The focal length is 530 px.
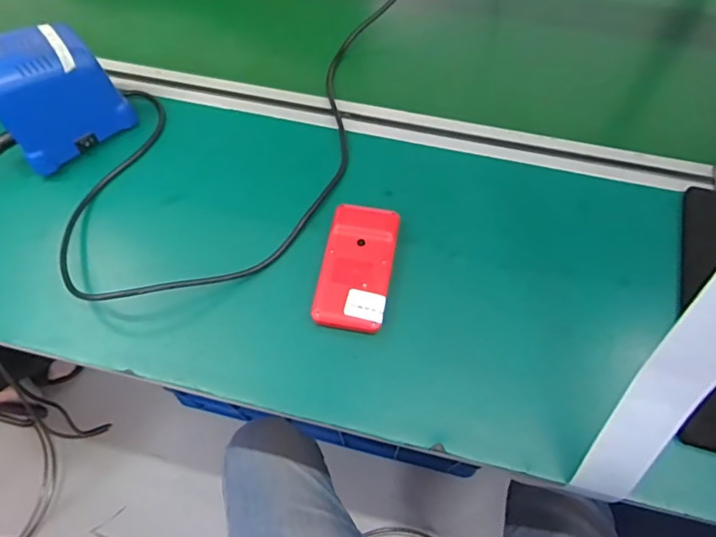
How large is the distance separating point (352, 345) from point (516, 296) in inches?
6.47

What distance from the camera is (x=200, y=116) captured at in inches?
22.86

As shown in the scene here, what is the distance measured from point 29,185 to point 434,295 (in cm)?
42.9

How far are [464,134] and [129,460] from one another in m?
0.972

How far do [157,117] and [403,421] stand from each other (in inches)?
16.25

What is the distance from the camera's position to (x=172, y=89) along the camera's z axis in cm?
60.1

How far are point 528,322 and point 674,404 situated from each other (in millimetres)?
162

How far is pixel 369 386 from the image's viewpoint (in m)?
0.450

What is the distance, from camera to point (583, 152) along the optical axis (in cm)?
56.4

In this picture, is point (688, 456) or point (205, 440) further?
point (205, 440)

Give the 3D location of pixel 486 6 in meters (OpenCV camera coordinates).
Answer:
(0.192, -0.393, 0.793)

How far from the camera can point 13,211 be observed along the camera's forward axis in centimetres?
53.5

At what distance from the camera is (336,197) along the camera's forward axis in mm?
535

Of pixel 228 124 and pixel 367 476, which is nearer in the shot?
pixel 228 124

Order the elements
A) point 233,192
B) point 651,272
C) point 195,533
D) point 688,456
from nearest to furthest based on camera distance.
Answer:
1. point 688,456
2. point 651,272
3. point 233,192
4. point 195,533

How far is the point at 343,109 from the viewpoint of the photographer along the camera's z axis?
1.918 feet

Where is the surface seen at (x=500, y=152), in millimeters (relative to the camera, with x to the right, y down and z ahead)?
(147, -119, 547)

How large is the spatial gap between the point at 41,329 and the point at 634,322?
0.540 m

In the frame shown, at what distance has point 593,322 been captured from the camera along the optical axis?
489 millimetres

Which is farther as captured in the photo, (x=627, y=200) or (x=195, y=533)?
(x=195, y=533)

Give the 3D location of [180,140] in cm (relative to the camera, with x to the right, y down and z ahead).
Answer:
(-19.0, -13.7, 56.8)

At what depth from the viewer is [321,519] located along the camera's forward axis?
0.604m

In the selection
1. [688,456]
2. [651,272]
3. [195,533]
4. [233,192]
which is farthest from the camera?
[195,533]
